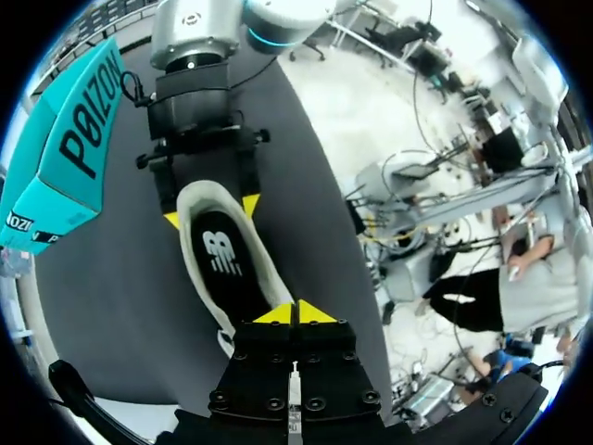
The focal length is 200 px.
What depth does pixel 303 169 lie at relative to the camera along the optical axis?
299 millimetres

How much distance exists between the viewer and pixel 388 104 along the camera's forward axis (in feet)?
5.451

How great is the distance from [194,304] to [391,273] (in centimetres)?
100.8

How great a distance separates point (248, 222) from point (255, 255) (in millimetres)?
47

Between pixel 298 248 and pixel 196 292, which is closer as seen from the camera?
pixel 196 292

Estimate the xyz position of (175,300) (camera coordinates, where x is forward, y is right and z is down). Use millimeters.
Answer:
(209, -162, 96)

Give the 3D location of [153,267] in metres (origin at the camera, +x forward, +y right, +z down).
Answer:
(0.208, -0.196, 0.053)

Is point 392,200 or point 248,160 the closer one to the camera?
point 248,160

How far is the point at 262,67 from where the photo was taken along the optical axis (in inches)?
13.11

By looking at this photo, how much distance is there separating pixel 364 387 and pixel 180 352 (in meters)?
0.260

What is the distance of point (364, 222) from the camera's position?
1.059 metres

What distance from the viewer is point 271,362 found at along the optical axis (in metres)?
0.071

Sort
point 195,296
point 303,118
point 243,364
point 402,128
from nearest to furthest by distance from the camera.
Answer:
point 243,364, point 195,296, point 303,118, point 402,128

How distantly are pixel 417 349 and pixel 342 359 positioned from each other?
1.718 metres

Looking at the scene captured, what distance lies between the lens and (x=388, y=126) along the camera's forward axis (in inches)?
60.92

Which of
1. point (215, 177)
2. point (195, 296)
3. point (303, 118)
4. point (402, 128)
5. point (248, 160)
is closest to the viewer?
point (248, 160)

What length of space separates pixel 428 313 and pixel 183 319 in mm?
1693

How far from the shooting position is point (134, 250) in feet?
0.667

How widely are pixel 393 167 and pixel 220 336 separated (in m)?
1.054

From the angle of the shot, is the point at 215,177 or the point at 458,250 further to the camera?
the point at 458,250

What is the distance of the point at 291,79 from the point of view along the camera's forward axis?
1.344m

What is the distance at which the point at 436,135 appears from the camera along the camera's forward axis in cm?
185.6

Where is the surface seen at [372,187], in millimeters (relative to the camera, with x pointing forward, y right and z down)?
(960, 393, -212)
